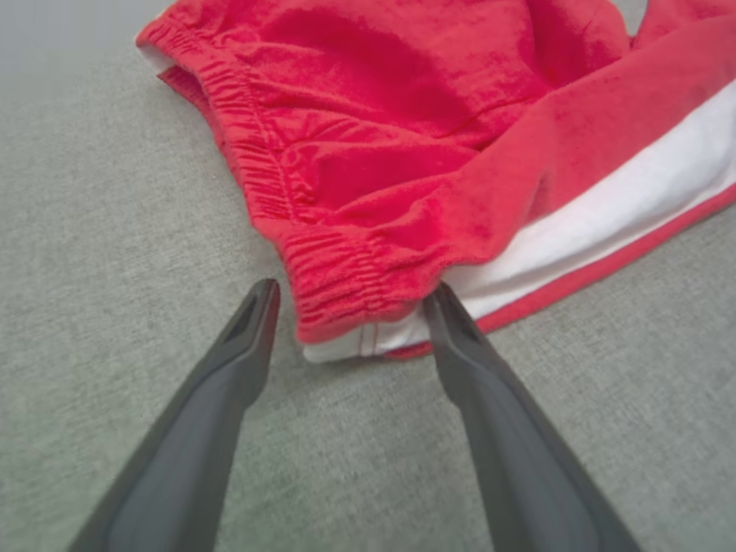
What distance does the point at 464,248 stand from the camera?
0.10m

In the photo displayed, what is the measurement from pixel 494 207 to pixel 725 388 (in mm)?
89

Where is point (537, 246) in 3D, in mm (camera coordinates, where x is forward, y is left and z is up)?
(115, -52, 9)

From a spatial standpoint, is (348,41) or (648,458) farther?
(348,41)

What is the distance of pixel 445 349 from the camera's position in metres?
0.08

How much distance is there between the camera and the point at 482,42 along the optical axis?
0.463ft

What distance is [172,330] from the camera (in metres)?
0.11

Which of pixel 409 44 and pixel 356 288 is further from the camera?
pixel 409 44

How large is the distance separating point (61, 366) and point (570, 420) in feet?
0.48

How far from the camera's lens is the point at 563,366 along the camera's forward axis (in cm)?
11.3

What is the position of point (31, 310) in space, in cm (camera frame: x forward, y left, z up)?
(11.6, 10.9, -1.1)

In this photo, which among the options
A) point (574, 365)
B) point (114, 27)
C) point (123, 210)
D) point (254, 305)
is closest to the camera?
point (254, 305)

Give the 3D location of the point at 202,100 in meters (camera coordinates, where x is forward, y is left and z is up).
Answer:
(0.169, 0.077, 0.082)

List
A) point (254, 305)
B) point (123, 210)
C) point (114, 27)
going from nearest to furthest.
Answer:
point (254, 305)
point (123, 210)
point (114, 27)

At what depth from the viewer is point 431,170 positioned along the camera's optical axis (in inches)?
5.21

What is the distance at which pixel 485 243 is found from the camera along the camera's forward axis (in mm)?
100

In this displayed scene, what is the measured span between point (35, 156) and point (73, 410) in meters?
0.13

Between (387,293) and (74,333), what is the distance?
9.8 cm

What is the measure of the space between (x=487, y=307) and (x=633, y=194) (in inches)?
2.43

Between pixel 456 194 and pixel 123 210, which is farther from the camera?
pixel 123 210

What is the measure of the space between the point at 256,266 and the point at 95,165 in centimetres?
9.5

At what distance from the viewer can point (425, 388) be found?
0.11 m

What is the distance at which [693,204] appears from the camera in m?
0.13
